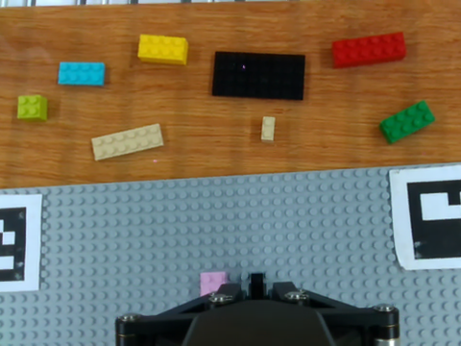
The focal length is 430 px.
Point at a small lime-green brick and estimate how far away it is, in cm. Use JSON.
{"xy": [33, 102], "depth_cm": 30.8}
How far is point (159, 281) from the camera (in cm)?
29.2
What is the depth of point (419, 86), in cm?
30.2
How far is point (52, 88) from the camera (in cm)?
32.0
